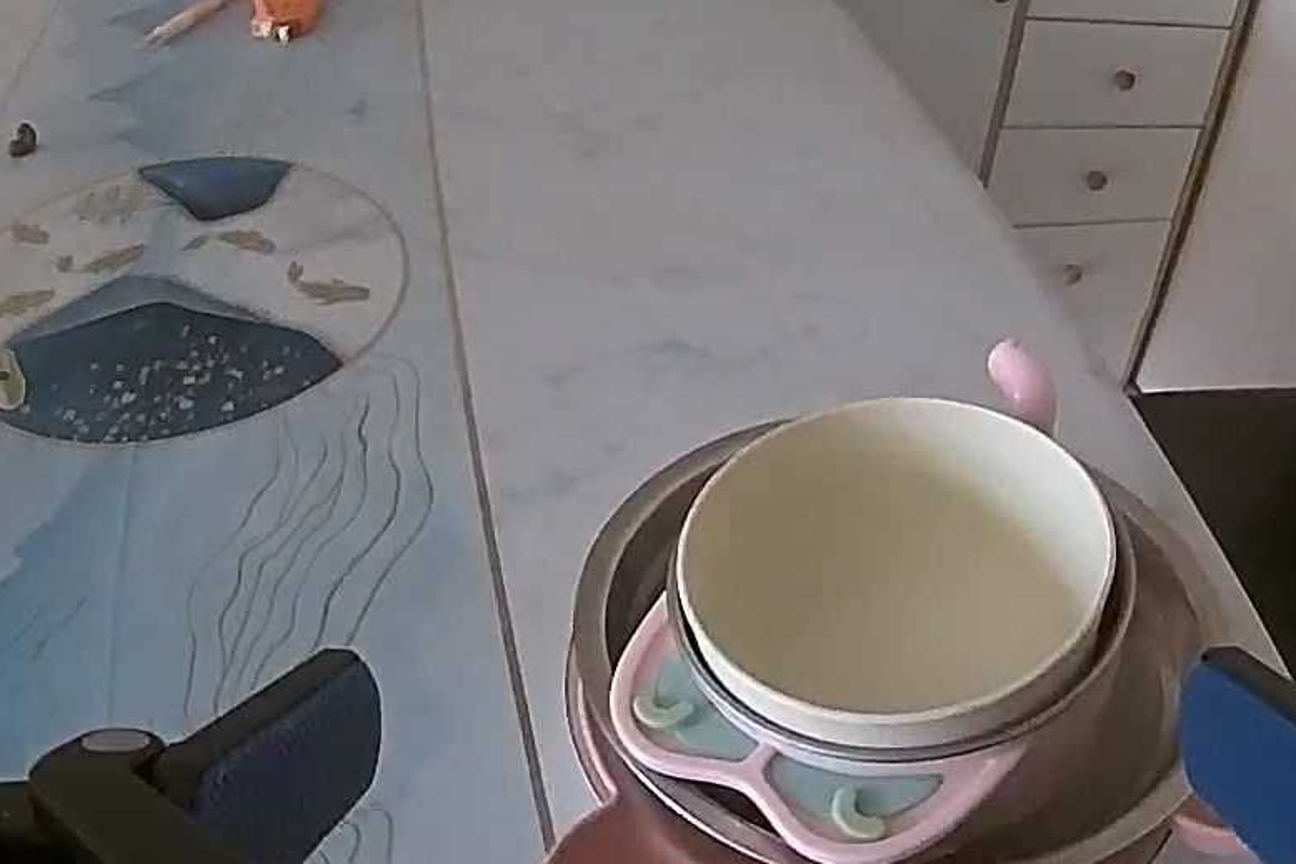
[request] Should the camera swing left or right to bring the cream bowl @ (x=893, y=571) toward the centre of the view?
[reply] right
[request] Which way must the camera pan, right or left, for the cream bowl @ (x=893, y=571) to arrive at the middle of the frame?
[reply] right
